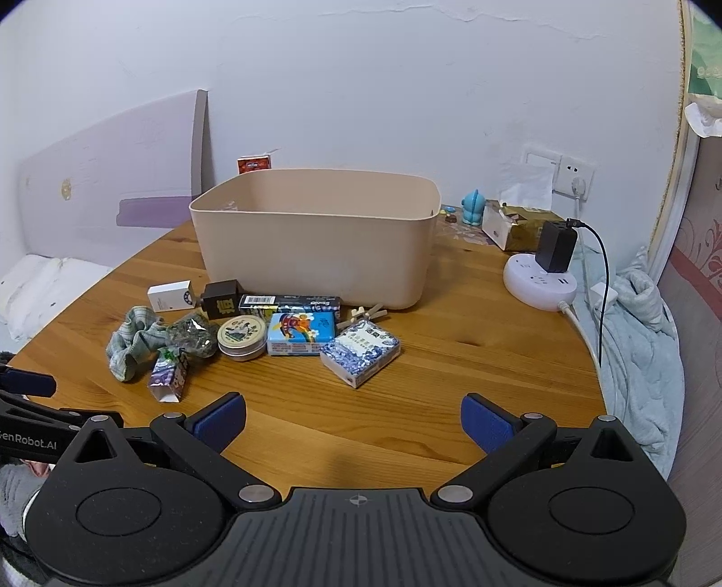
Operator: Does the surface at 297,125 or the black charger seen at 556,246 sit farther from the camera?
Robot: The surface at 297,125.
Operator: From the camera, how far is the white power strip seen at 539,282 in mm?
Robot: ~400 millimeters.
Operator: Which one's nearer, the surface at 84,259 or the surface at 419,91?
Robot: The surface at 419,91.
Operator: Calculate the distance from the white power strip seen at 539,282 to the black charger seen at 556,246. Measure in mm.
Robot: ~58 millimeters.
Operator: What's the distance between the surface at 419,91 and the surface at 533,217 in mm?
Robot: ~357 millimeters.
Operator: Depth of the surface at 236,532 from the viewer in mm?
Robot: ~45 millimeters.
